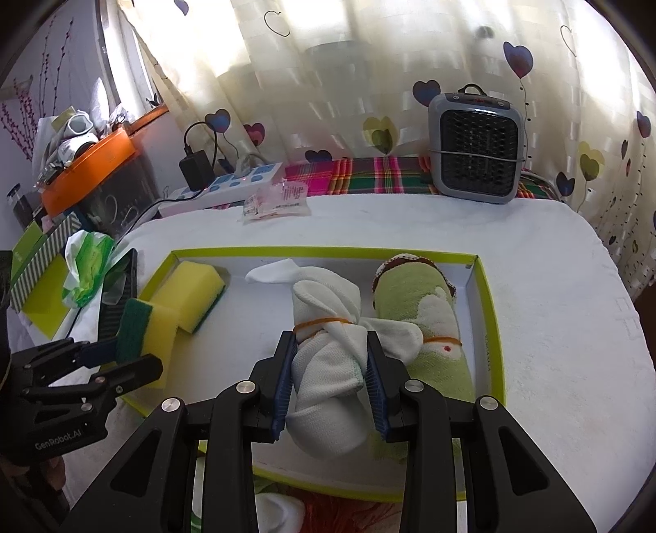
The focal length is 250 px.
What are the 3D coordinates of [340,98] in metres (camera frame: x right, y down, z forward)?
(0.022, -0.274, 0.322)

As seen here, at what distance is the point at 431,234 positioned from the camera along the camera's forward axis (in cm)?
22.8

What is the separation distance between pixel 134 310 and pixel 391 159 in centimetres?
40.6

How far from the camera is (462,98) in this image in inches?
7.59

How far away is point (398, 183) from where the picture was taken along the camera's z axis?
1.073 ft

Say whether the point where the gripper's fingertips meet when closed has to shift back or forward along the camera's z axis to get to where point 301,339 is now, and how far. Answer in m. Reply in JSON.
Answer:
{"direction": "back", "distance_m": 0.019}

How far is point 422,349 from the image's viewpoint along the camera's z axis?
0.107m

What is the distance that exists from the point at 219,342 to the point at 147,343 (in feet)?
0.189

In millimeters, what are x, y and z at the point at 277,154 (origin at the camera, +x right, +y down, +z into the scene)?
(-91, -224, 425)

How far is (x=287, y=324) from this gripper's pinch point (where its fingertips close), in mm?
57

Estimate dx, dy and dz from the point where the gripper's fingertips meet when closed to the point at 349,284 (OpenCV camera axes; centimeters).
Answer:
(1.1, -3.2, -0.2)

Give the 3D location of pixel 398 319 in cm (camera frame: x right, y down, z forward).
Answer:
(3.6, 2.2, 12.0)

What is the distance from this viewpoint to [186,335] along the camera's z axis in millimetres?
185

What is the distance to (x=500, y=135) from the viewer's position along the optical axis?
193 millimetres

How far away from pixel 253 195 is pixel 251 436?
0.998ft

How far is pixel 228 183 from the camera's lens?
1.242 feet

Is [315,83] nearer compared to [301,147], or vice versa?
[315,83]

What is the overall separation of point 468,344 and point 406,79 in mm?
352

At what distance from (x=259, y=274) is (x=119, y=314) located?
218mm

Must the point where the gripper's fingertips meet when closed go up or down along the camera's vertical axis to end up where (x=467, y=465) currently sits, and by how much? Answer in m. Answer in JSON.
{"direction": "down", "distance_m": 0.025}

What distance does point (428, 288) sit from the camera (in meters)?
0.124

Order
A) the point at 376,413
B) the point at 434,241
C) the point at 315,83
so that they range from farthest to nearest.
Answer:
the point at 315,83
the point at 434,241
the point at 376,413

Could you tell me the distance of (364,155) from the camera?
398mm

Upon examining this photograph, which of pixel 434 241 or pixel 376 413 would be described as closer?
pixel 376 413

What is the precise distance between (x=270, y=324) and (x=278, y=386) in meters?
0.105

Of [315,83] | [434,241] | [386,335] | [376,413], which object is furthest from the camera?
[315,83]

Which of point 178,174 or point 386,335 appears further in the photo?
point 178,174
